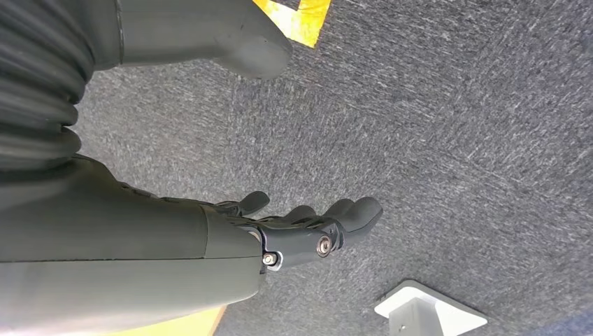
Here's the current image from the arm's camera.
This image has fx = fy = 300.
Query: In this picture, how far from the camera is the spot at pixel <148, 185>? A rough figure will do.
Result: Estimated at 112 cm.
Query: From the spot at pixel <467, 215>, how far is the spot at pixel <150, 95>? A rough figure will do.
Result: Somewhere around 89 cm.
Query: Find which of the spot at pixel <384, 107> and the spot at pixel <422, 190> lies farther from the camera.
Result: It's the spot at pixel <422, 190>.
Query: Compute the depth of the spot at pixel <150, 95> in camera coordinates. A rough figure will do.
Result: 82 cm from the camera.
Query: Which one is more in the foreground, the spot at pixel <572, 279> or the spot at pixel <305, 305>?
Result: That's the spot at pixel <572, 279>.
